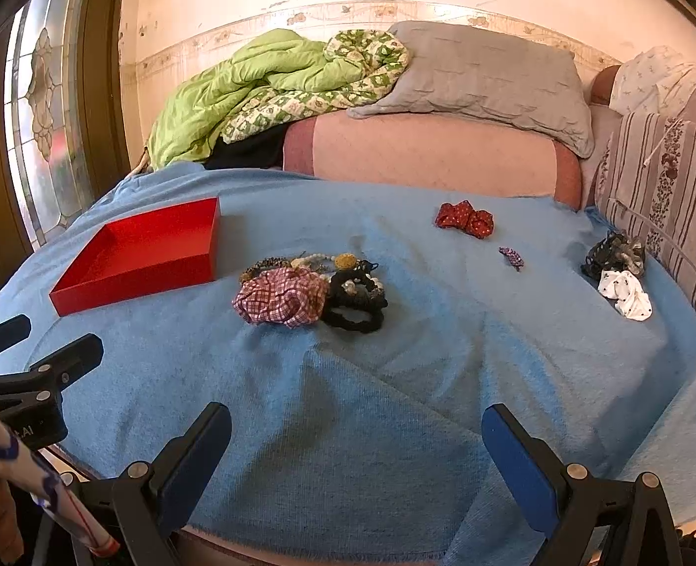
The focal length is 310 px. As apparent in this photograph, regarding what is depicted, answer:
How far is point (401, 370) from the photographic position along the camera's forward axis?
0.21 m

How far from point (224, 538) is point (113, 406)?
5.73 inches

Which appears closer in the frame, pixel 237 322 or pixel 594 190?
pixel 237 322

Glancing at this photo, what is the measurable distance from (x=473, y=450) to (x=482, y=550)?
6.3 cm

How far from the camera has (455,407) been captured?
7.28 inches

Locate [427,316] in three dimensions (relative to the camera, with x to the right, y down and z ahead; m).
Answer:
(0.073, 0.030, 0.269)

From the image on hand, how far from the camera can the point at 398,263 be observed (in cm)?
35.1

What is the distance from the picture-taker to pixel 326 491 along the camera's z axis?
141 mm

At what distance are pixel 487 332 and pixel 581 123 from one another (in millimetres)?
782

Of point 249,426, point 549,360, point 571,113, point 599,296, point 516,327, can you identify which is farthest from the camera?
point 571,113

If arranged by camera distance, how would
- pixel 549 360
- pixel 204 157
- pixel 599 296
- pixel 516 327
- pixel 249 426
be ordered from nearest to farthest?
pixel 249 426 → pixel 549 360 → pixel 516 327 → pixel 599 296 → pixel 204 157

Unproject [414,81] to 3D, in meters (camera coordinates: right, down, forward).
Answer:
(0.158, -0.507, 0.622)

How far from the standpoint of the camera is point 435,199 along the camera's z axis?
22.94 inches

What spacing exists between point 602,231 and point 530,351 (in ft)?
1.74

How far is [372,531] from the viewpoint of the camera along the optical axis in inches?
4.82

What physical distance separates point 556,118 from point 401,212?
1.862 ft

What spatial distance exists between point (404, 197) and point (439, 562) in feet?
1.89

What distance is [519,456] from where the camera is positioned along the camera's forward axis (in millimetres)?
68

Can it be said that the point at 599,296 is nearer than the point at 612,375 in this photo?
No

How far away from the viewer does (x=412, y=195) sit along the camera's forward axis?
59.5 centimetres

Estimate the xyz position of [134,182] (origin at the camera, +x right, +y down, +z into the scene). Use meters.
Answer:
(-0.648, -0.328, 0.727)

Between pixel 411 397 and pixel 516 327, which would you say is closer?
pixel 411 397

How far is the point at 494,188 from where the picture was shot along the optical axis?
67.4 centimetres
